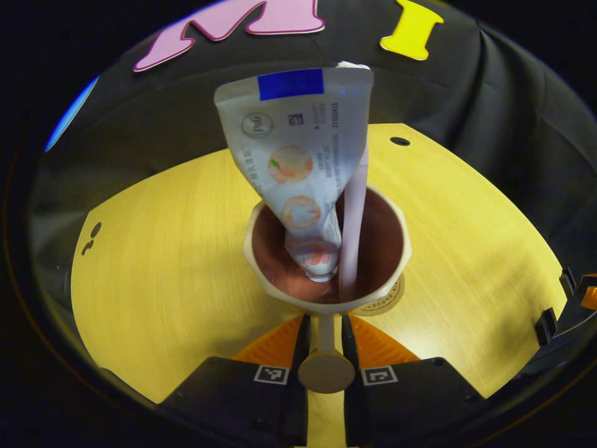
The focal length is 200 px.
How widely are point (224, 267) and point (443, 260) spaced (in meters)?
0.29

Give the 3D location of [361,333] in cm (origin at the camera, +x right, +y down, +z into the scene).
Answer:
(3.6, 7.7, 10.1)

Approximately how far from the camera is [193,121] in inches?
12.98

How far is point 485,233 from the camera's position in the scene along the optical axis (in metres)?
0.23

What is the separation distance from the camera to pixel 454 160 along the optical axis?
14.47 inches

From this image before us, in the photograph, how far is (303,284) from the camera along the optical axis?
0.474ft

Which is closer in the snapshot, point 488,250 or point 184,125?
point 488,250

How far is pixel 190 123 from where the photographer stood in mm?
330

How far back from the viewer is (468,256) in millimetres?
206

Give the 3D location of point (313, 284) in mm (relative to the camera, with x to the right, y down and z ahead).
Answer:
(11, 52, 144)

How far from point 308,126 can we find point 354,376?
0.11 m

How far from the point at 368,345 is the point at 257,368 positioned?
60 millimetres

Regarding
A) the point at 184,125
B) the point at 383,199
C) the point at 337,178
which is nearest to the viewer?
the point at 337,178

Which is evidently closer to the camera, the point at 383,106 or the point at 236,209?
the point at 236,209

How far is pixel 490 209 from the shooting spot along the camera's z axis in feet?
0.84

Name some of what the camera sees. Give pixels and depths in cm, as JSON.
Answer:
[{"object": "desktop", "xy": [168, 249], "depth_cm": 26.6}, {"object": "cup", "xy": [379, 249], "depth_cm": 10.7}, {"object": "toothpaste", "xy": [298, 162], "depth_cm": 6.5}, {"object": "toothbrush", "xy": [354, 230], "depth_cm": 9.6}]

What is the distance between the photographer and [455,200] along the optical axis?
0.28 m

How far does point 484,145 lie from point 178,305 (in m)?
1.01
